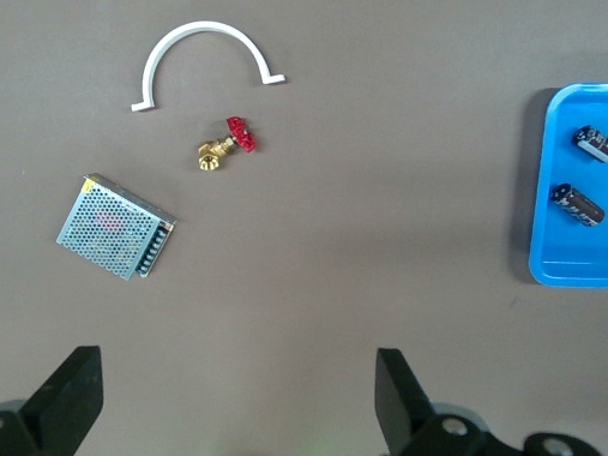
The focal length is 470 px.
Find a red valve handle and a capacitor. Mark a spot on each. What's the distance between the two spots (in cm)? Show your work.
Red valve handle: pixel (238, 130), depth ~ 57.5 cm
Capacitor: pixel (566, 196), depth ~ 59.3 cm
Offset in the image plane ~ 42.9 cm
Depth offset = 59.3 - 57.5 = 1.8 cm
Total distance = sqrt(offset in the image plane**2 + depth offset**2) = sqrt(42.9**2 + 1.8**2) = 42.9 cm
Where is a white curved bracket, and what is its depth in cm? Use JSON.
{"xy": [193, 28], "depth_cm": 57.9}
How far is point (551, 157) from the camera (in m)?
0.58
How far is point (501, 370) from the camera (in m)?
0.67
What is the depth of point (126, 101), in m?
0.62
